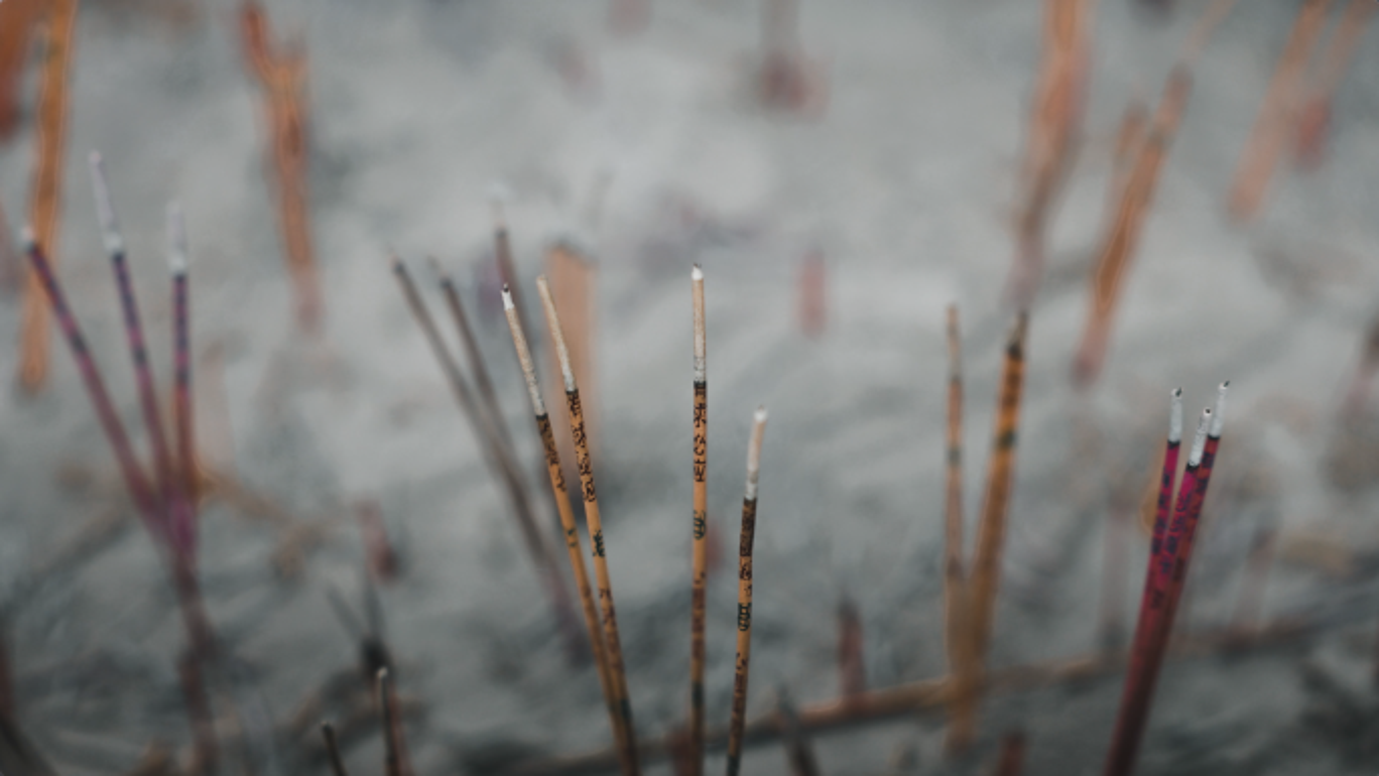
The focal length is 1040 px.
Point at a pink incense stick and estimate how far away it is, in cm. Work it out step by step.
Location: (134, 337)
Edges: (93, 152), (170, 535)
Size in the image = √((170 − 93)² + (535 − 152)²) = 391 px
True size ≈ 9.8 cm
Distance = focal length × true size ÷ size in the image = 1040 × 9.8 ÷ 391 = 26.1 cm
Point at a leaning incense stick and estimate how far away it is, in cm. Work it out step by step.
Location: (567, 516)
Edges: (507, 287), (623, 746)
Size in the image = √((623 − 507)² + (746 − 287)²) = 473 px
True size ≈ 9.7 cm
Distance = focal length × true size ÷ size in the image = 1040 × 9.7 ÷ 473 = 21.3 cm
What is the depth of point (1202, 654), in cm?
33.9
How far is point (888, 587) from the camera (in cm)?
36.5
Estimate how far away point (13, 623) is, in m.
0.352
